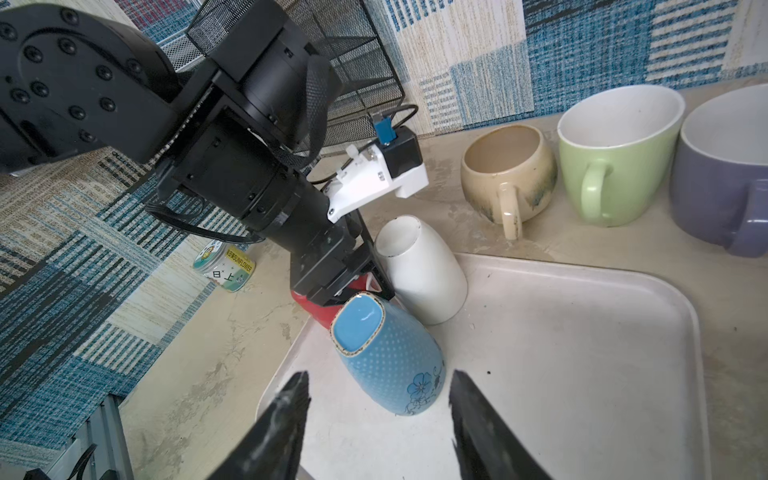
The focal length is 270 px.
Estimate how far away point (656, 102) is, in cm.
23.1
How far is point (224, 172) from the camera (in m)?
0.185
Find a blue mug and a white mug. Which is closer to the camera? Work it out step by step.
Blue mug: pixel (386, 357), depth ≈ 22.0 cm
White mug: pixel (420, 270), depth ≈ 26.6 cm
Comparison: 22.0 < 26.6
Closer: blue mug
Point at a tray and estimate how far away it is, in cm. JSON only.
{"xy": [582, 353], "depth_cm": 22.5}
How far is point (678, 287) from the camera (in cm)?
22.3
